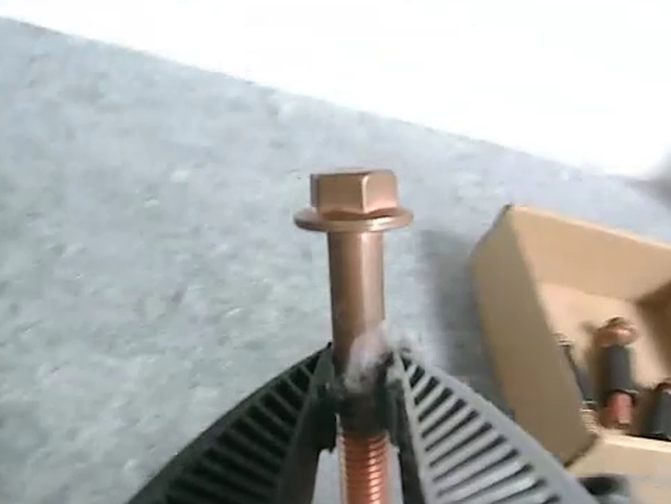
the bolt at pixel column 356, row 268 depth:
4.4 inches
the spot at column 280, row 417 depth:
4.4 inches
the spot at column 130, row 317 depth:
11.2 inches
